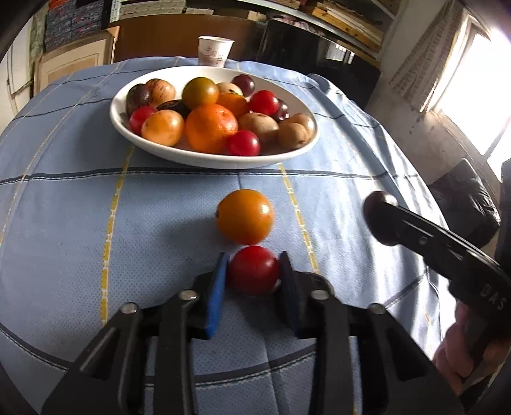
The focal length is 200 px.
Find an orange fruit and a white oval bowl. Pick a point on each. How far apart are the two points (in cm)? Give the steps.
Orange fruit: pixel (245, 216), depth ≈ 11.8 cm
White oval bowl: pixel (204, 160), depth ≈ 13.8 cm
Offset across the image ≈ 5.1 cm
Depth offset = 13.8 - 11.8 = 2.0 cm
Straight-line distance = √(offset across the image² + depth offset²) = √(5.1² + 2.0²) = 5.5 cm
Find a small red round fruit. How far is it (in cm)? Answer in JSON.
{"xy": [252, 275], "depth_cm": 10.6}
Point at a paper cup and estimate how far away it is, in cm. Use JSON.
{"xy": [215, 51], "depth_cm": 29.1}
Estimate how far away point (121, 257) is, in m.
0.112
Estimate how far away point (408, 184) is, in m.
0.287
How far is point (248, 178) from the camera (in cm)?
18.5
